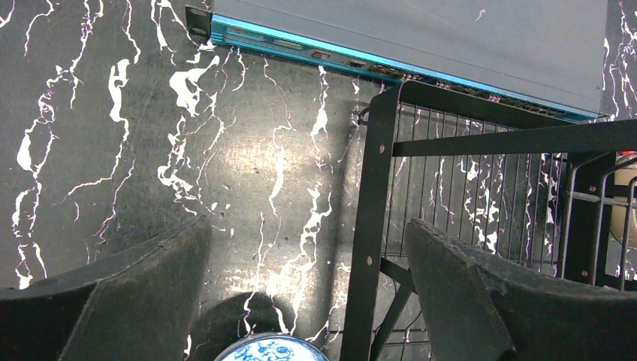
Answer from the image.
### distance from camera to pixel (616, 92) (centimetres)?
45.3 cm

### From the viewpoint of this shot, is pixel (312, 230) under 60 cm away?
Yep

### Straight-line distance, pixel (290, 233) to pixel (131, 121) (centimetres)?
16.8 cm

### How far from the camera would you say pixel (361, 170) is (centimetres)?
33.2 cm

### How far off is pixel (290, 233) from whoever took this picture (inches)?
12.2 in

